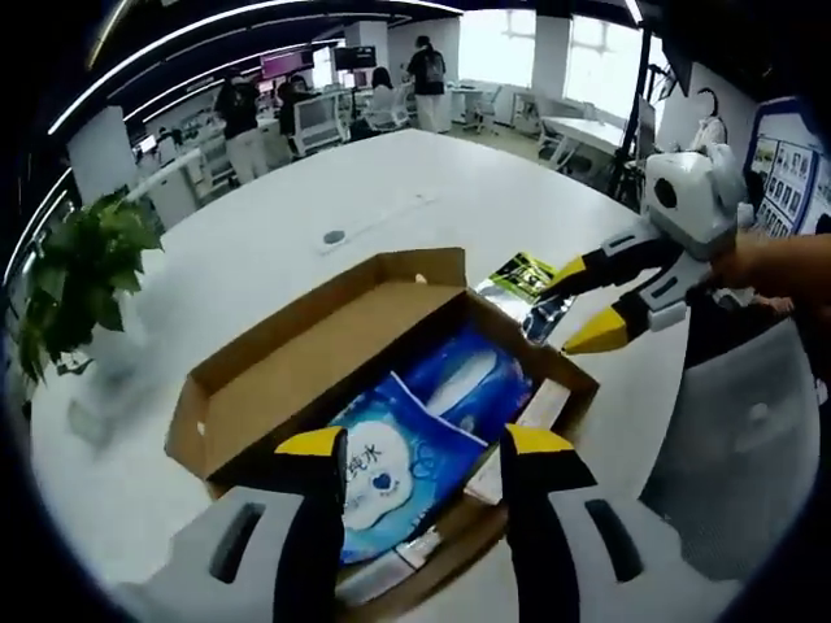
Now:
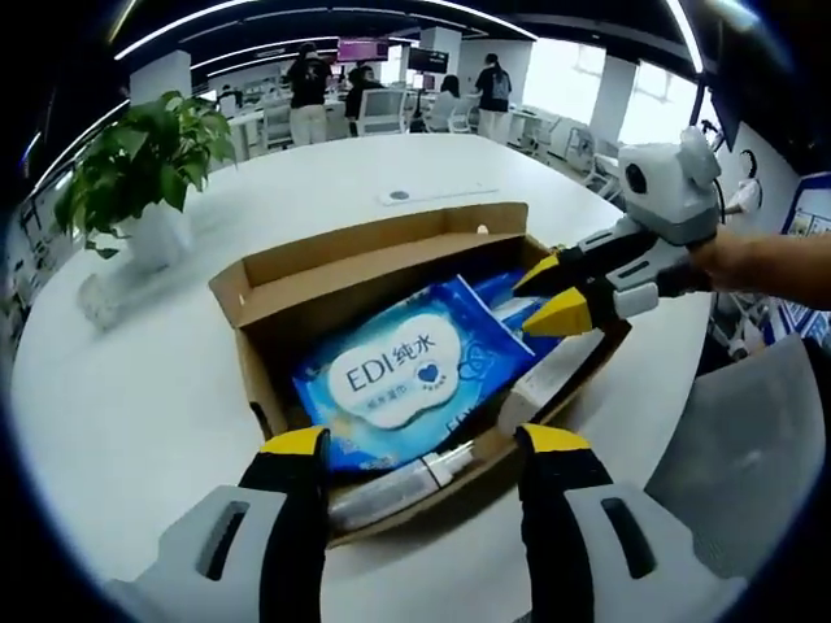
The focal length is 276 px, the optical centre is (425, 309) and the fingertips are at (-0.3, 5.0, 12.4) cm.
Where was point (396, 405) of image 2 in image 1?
[360, 511]
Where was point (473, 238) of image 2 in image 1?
[410, 293]
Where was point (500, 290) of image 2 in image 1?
[442, 371]
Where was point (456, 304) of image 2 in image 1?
[394, 407]
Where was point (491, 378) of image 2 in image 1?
[443, 478]
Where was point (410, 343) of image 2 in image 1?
[359, 454]
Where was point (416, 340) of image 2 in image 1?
[363, 451]
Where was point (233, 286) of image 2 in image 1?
[188, 420]
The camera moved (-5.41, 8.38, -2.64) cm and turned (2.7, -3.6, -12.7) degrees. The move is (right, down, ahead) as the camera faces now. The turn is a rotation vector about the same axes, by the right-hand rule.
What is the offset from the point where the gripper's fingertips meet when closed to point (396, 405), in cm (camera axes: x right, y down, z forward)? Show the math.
Match in image 1: (360, 511)
Lens distortion: too large to triangulate
Depth ≈ 19.4 cm
Right of the camera ≈ -2.2 cm
Down from the camera ≈ 7.1 cm
From the fingertips = (right, down, depth) - fingertips = (-2.2, 7.1, 19.4) - (-0.3, 5.0, 12.4) = (-1.9, 2.1, 7.0) cm
Is that point where the fingertips would close? no
